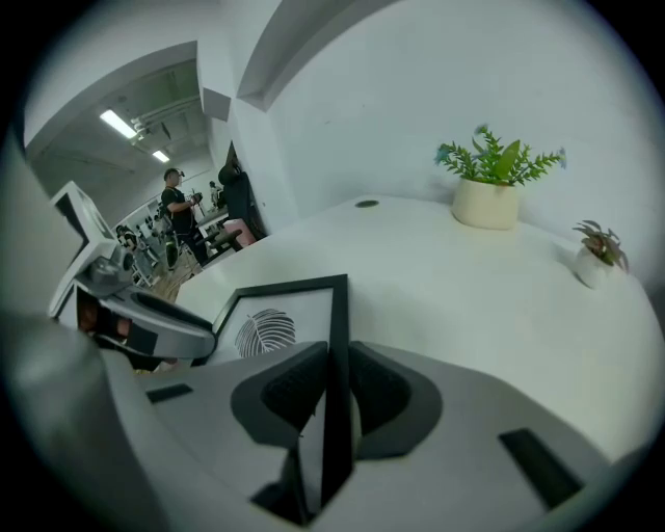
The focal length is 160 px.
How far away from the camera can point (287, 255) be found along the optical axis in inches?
10.75

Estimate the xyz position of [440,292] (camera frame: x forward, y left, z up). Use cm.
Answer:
(14.2, -10.4, -3.0)

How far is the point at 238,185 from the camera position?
1023 millimetres

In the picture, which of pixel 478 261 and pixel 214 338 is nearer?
pixel 214 338

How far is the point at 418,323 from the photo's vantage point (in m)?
0.123

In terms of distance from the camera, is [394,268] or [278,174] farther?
[278,174]

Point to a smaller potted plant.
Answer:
[594,254]

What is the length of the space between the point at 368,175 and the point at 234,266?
480mm

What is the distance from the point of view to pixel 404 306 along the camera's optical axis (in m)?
0.141

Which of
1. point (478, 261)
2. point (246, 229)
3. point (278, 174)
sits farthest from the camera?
point (246, 229)

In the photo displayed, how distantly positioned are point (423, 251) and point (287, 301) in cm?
18.5

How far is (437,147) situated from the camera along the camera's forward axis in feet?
0.936

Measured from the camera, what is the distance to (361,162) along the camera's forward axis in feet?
1.562

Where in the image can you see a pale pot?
[486, 190]

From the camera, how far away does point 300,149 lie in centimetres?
67.0

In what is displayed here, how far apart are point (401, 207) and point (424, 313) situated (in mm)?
304

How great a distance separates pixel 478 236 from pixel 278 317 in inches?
12.00

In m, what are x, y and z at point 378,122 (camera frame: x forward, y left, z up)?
(0.350, -0.116, 0.404)

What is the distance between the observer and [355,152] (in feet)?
1.530
